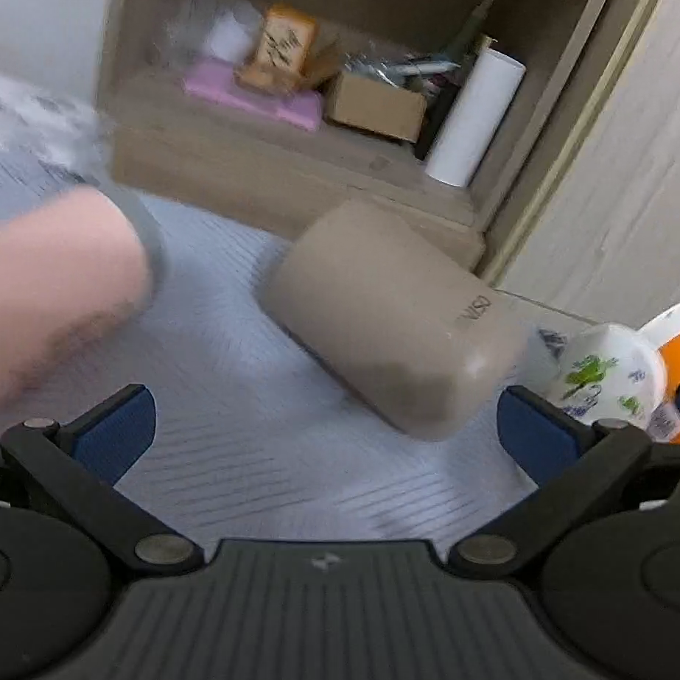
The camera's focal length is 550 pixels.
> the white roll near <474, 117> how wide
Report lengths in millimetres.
Roughly 64 mm.
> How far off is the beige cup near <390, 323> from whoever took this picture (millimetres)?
That's 225 mm.
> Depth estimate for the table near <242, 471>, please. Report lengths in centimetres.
20.9 cm from the camera.
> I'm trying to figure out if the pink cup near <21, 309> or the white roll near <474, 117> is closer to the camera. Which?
The nearer one is the pink cup.
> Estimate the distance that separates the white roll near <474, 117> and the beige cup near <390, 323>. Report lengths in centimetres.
Best guess: 47.7 cm.
